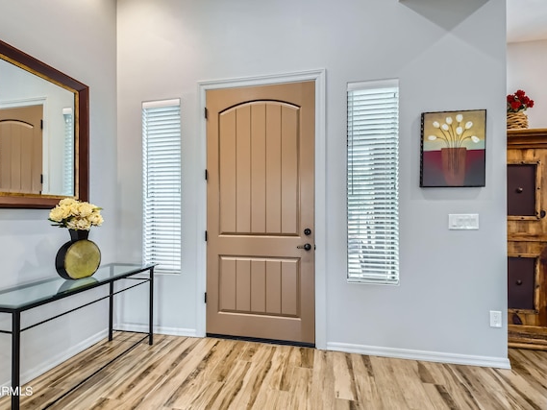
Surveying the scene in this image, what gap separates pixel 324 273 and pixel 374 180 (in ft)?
2.97

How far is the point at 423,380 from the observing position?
82.3 inches

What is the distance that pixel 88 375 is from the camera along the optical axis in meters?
2.13

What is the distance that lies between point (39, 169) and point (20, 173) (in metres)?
0.15

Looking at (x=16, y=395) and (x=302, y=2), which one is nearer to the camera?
(x=16, y=395)

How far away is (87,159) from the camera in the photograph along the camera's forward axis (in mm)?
2564

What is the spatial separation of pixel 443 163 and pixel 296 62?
1507 mm

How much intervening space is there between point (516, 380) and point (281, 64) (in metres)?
3.06

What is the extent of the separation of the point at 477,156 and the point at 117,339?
3.52 meters

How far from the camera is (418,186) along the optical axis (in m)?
2.40

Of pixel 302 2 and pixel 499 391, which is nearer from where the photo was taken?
pixel 499 391

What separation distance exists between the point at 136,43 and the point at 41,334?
2.72 metres

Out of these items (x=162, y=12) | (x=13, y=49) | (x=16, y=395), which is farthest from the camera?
(x=162, y=12)

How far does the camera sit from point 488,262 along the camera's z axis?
2319 mm

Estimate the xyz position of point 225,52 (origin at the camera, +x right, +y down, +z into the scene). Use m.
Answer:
(-0.45, -1.44, 2.73)

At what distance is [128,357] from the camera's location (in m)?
2.41

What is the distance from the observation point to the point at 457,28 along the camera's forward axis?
2.34m

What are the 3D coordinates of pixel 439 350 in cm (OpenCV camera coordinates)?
(134, 118, 236)

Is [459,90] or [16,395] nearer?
[16,395]

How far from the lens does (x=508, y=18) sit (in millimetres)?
3233

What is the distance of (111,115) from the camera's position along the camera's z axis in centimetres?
288

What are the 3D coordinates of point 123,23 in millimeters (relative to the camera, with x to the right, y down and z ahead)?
(-1512, -1831, 2923)

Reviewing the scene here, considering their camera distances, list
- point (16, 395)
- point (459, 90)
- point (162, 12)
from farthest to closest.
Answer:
1. point (162, 12)
2. point (459, 90)
3. point (16, 395)
